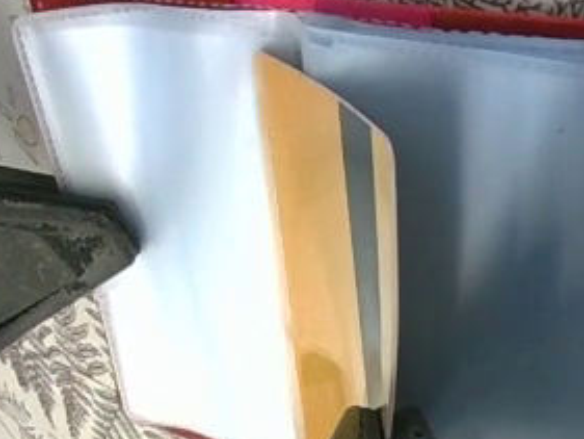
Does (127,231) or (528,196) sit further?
(127,231)

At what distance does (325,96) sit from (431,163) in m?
0.019

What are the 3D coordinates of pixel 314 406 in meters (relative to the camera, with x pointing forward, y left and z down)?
(0.166, -0.005, 0.035)

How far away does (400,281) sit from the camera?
141 mm

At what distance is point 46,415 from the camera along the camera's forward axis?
0.926ft

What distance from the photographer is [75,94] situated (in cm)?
18.0

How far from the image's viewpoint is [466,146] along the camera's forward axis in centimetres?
12.5

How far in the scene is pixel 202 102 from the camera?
168mm

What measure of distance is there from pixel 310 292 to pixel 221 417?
0.054 m

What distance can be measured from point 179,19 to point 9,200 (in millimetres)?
48

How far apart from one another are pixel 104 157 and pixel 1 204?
0.84 inches

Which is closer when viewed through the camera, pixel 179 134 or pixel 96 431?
pixel 179 134

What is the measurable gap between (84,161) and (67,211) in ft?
0.039

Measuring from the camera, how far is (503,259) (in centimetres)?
12.6

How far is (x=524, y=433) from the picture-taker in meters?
0.133

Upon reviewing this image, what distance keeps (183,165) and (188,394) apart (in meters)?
0.053

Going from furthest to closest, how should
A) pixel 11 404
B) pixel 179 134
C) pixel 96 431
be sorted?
pixel 11 404 → pixel 96 431 → pixel 179 134

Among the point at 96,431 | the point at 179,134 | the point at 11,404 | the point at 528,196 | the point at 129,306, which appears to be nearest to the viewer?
the point at 528,196

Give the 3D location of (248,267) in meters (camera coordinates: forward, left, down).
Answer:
(0.175, 0.008, 0.010)

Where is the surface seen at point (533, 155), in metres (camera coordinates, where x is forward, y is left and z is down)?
(0.117, -0.032, -0.008)

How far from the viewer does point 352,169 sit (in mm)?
132

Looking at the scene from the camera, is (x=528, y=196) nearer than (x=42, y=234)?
Yes

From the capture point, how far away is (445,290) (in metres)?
0.135
